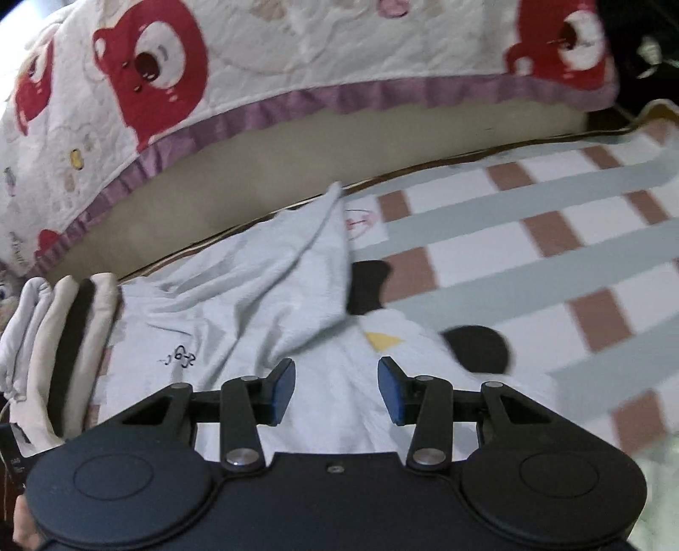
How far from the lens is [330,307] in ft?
1.258

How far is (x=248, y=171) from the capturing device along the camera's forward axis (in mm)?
485

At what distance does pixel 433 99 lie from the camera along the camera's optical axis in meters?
0.373

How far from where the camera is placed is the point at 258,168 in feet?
1.582

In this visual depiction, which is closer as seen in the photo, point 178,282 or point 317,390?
point 317,390

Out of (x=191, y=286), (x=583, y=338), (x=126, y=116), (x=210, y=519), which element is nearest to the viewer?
(x=210, y=519)

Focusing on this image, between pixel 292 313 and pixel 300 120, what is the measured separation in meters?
0.284

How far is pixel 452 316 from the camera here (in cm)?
32.4

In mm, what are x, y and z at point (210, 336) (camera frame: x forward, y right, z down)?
(433, -176, 59)

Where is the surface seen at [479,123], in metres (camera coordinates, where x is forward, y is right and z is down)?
(0.414, 0.234, -0.274)

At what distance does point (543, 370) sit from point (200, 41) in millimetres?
572

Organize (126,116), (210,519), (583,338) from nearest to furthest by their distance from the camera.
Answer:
1. (210,519)
2. (583,338)
3. (126,116)

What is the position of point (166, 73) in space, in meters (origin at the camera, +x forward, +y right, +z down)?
(0.326, -0.240, -0.321)

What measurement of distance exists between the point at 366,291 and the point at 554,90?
1.466 ft

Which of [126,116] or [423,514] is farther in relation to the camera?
[126,116]

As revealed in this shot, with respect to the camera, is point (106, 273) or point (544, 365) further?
point (106, 273)

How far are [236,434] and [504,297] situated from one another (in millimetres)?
325

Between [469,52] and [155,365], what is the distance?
673 millimetres

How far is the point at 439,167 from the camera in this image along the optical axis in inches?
18.47

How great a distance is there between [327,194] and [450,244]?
232 millimetres

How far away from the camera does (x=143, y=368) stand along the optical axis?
1.526 ft

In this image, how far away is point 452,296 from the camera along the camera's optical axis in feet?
1.106

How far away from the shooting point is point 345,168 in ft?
1.610
